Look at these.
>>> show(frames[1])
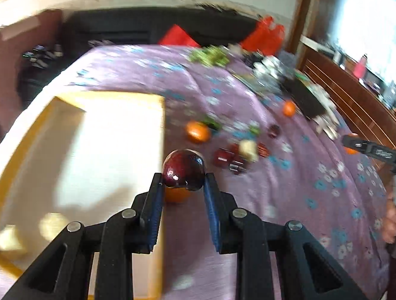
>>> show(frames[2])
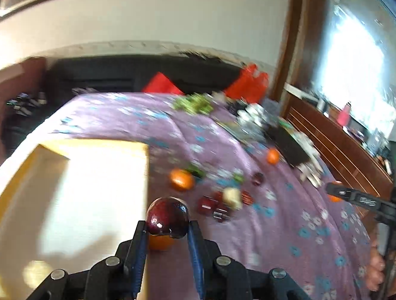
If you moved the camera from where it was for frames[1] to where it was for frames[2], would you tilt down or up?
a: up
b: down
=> a: up
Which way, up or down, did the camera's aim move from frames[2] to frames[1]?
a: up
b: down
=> b: down
